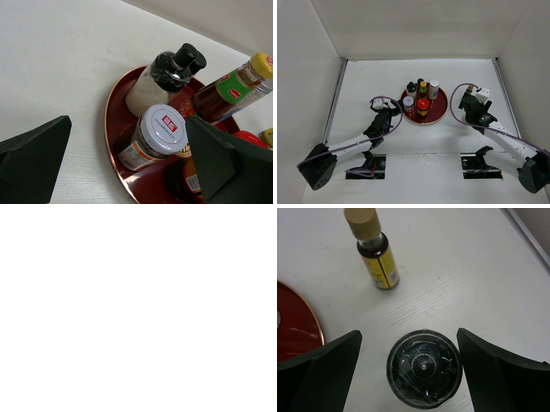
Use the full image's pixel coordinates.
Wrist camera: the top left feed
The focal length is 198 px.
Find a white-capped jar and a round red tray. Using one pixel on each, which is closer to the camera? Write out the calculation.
White-capped jar: pixel (155, 136), depth: about 21.6 cm
Round red tray: pixel (113, 125), depth: about 31.2 cm
Comparison: 21.6 < 31.2
Answer: white-capped jar
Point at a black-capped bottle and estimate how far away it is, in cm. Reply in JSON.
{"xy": [162, 78], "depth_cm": 26.7}
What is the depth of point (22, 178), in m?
0.088
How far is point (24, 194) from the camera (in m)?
0.089
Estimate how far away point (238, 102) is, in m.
0.261
